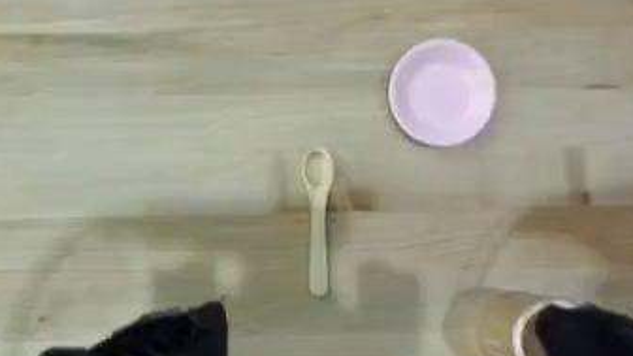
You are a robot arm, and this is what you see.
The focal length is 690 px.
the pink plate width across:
0.079 m
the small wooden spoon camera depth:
0.508 m
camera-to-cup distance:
0.485 m
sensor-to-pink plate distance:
0.510 m
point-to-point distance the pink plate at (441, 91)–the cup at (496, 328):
0.179 m
